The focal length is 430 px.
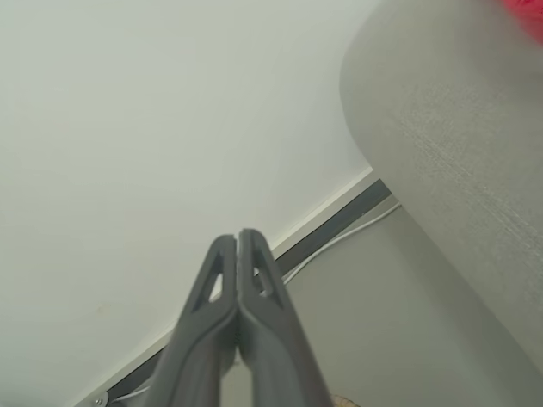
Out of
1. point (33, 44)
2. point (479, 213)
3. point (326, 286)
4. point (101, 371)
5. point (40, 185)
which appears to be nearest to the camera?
point (479, 213)

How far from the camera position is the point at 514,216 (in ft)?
0.726

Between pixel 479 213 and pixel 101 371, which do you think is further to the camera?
pixel 101 371

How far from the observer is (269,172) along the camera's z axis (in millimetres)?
691

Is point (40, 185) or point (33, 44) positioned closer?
point (33, 44)

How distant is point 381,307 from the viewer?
645 mm

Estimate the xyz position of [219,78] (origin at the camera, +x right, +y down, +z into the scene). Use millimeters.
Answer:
(-72, -174, 576)

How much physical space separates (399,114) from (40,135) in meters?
0.483

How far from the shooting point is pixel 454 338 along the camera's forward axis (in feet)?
1.803

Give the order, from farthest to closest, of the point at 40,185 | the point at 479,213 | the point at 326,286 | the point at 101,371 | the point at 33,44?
the point at 101,371 → the point at 326,286 → the point at 40,185 → the point at 33,44 → the point at 479,213

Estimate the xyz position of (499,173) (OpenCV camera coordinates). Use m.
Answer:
(0.119, -0.016, 0.232)

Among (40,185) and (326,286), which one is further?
(326,286)

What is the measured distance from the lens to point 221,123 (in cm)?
61.8

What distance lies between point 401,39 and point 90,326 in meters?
0.739

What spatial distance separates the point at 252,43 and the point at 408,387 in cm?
48.2

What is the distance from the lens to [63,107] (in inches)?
21.54

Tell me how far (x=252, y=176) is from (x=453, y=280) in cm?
32.0

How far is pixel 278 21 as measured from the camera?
1.800 ft

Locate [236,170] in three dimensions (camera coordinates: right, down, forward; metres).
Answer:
(-0.057, -0.052, 0.673)

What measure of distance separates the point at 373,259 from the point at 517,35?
1.601 ft

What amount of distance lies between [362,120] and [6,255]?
1.984ft

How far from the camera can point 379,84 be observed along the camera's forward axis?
362mm

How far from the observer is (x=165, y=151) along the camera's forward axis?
0.622 meters
